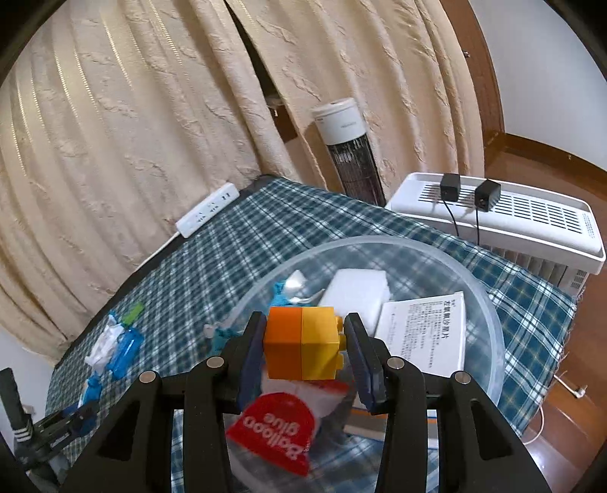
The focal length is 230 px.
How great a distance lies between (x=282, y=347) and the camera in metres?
0.101

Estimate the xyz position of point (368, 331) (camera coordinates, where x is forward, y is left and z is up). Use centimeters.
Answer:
(15.7, -4.6, -5.3)

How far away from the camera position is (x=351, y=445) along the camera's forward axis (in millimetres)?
117

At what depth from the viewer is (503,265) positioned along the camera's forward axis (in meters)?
0.152

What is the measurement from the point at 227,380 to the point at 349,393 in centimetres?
10.8

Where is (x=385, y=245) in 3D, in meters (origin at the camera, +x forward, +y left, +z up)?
(0.199, -0.072, 0.010)

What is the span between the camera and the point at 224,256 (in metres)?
0.376

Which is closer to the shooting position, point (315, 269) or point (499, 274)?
point (499, 274)

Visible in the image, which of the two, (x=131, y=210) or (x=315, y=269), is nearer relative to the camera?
(x=315, y=269)

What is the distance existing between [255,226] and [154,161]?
1.116 ft

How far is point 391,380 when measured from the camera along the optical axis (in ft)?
0.226

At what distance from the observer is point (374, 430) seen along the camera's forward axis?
0.101 metres

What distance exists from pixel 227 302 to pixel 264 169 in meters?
0.426

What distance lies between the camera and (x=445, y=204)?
1.293 ft

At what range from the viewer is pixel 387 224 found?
0.262 meters

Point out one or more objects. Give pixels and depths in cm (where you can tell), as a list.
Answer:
- clear bowl (489, 303)
- orange-yellow block (304, 343): 9.9 cm

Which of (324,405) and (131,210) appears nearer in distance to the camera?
(324,405)

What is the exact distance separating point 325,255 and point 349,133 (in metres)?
0.420
